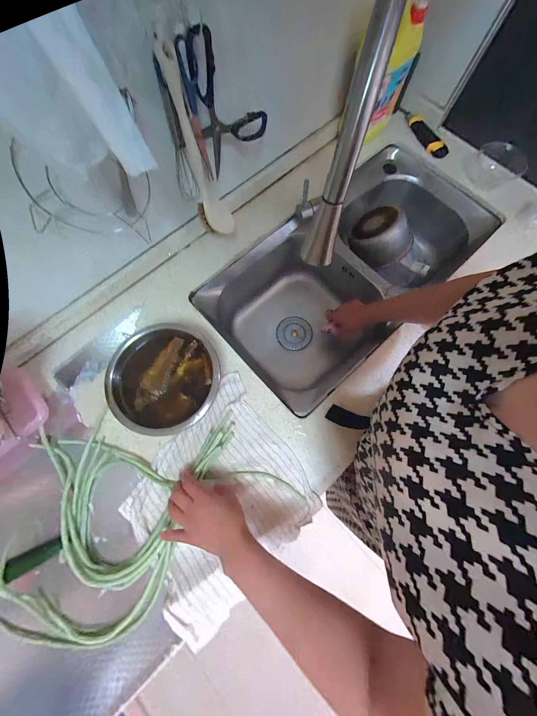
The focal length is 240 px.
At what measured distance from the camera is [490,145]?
0.57 m

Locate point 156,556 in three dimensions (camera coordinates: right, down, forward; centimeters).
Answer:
(-18.7, 33.0, 39.5)

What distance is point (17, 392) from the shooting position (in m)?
0.44

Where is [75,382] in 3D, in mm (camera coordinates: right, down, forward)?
(-385, 48, 475)

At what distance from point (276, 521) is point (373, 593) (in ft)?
2.30

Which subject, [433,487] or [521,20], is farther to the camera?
[521,20]

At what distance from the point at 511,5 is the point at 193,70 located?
0.63m

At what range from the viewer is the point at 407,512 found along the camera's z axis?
0.18 meters

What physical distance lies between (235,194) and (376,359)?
0.51 m

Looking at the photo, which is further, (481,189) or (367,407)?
(481,189)

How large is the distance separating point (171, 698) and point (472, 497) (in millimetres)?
1520

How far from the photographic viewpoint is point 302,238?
64.1cm

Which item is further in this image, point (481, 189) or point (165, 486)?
point (481, 189)

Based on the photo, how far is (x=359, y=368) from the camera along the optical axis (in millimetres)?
497

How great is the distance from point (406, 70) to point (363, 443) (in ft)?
2.54

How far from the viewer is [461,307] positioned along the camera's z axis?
25.0 centimetres

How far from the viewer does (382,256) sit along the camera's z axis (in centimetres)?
64.9

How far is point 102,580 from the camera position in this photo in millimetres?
374

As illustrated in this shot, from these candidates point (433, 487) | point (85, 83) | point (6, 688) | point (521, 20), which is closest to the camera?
point (433, 487)

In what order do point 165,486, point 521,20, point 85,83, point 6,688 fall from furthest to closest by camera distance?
point 6,688 → point 521,20 → point 165,486 → point 85,83

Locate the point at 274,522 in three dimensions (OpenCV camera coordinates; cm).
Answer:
(1.1, 28.4, 41.1)

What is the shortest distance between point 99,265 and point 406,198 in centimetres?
79.7

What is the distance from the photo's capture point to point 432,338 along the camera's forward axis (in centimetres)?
23.7
